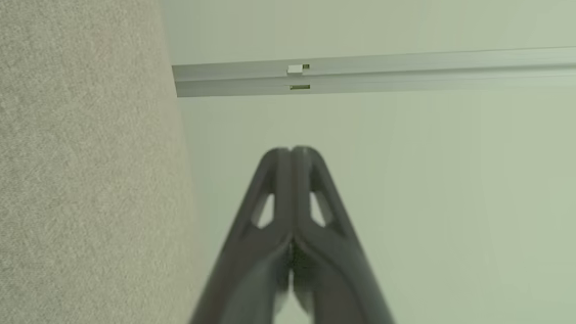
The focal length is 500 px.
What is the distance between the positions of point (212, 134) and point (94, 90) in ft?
1.984

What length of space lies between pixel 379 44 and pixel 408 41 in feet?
0.154

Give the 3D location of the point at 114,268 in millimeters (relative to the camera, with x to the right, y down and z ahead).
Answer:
(-112, 69, 322)

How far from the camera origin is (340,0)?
0.761 meters

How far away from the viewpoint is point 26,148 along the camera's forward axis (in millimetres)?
234

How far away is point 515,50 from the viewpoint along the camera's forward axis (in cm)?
79.3

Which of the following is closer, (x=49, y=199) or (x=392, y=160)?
(x=49, y=199)

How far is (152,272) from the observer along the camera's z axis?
0.388 metres

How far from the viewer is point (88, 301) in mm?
293

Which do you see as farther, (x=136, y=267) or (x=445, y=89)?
(x=445, y=89)

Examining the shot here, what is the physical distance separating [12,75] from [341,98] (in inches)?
26.36

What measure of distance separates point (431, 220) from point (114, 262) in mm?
766

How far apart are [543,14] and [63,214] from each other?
0.757 meters

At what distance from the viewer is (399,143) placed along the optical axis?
894mm

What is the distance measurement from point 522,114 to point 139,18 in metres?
0.708

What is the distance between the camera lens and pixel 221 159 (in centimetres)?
92.8

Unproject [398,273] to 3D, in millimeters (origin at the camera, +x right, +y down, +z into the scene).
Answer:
(230, 230, 1049)

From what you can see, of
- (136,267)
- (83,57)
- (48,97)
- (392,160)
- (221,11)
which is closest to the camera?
(48,97)

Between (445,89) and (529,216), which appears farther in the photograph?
(529,216)

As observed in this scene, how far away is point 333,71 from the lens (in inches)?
32.46

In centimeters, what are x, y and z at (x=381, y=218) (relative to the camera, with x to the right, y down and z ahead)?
(18.2, 10.9, 98.2)

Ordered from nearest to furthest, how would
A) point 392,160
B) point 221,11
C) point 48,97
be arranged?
point 48,97 < point 221,11 < point 392,160

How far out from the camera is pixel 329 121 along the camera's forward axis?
2.872 feet
